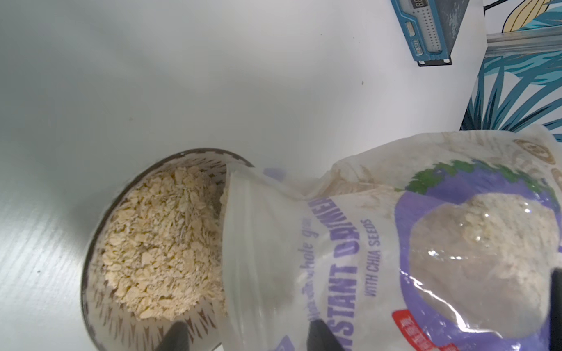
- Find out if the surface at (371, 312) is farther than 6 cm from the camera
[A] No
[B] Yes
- [B]
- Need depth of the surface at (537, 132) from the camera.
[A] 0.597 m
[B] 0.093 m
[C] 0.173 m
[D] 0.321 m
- [C]
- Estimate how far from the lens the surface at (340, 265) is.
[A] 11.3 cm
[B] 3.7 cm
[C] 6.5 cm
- [A]
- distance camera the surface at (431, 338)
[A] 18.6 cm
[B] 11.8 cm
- [B]
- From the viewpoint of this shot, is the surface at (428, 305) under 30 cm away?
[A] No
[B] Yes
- [B]
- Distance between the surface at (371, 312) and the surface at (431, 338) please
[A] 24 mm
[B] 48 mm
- [A]
